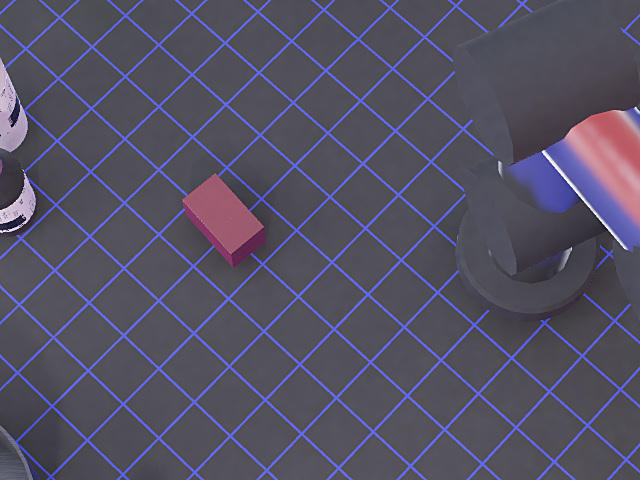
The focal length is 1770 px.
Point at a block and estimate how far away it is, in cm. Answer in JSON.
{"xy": [224, 220], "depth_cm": 160.2}
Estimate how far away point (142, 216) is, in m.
1.649
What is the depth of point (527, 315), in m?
1.591
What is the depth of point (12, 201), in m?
1.571
